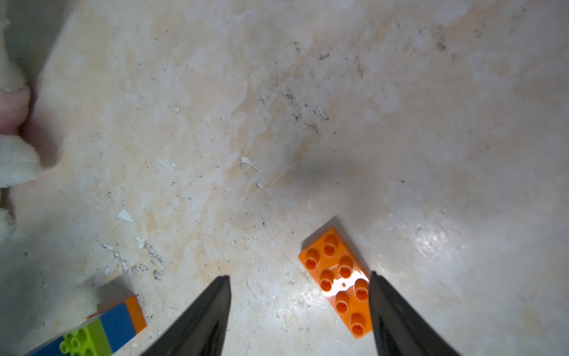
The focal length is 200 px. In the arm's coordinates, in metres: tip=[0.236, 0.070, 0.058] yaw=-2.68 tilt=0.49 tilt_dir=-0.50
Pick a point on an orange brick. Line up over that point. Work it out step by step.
Orange brick: at (329, 260)
Where the gripper would land: (312, 247)
Gap right in the image ≈ 0.012 m
Gap up in the image ≈ -0.006 m
Image right, in the arm's axes = (cos(yaw), sin(yaw)) = (cos(-2.68), sin(-2.68)) = (-0.895, -0.445)
Image up, in the arm's axes = (-sin(yaw), cos(yaw)) = (0.445, -0.895)
Move = gap right × image right + gap up × image up = 0.012 × (-0.895, -0.445) + (-0.006) × (0.445, -0.895) = (-0.013, 0.000) m
New position = tip + move = (0.236, 0.070) + (-0.013, 0.000) = (0.223, 0.070) m
Length of the move = √((-0.013)² + 0.000²) = 0.013 m
Lined up before moving (within 0.02 m)? 0.013 < 0.02, so yes
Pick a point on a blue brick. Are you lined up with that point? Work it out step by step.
Blue brick: at (115, 319)
Where the gripper would land: (312, 247)
Gap right in the image ≈ -0.171 m
Gap up in the image ≈ -0.075 m
Image right, in the arm's axes = (cos(yaw), sin(yaw)) = (cos(-2.68), sin(-2.68)) = (-0.895, -0.445)
Image up, in the arm's axes = (-sin(yaw), cos(yaw)) = (0.445, -0.895)
Move = gap right × image right + gap up × image up = -0.171 × (-0.895, -0.445) + (-0.075) × (0.445, -0.895) = (0.120, 0.143) m
New position = tip + move = (0.236, 0.070) + (0.120, 0.143) = (0.356, 0.213) m
Length of the move = √(0.120² + 0.143²) = 0.187 m
Lined up (within 0.02 m)? 0.187 ≥ 0.02, so no
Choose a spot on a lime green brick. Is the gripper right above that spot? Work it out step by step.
Lime green brick: at (86, 341)
Where the gripper would land: (312, 247)
Gap right in the image ≈ -0.168 m
Gap up in the image ≈ -0.074 m
Image right, in the arm's axes = (cos(yaw), sin(yaw)) = (cos(-2.68), sin(-2.68)) = (-0.895, -0.445)
Image up, in the arm's axes = (-sin(yaw), cos(yaw)) = (0.445, -0.895)
Move = gap right × image right + gap up × image up = -0.168 × (-0.895, -0.445) + (-0.074) × (0.445, -0.895) = (0.117, 0.141) m
New position = tip + move = (0.236, 0.070) + (0.117, 0.141) = (0.353, 0.211) m
Length of the move = √(0.117² + 0.141²) = 0.183 m
Lined up (within 0.02 m)? 0.183 ≥ 0.02, so no
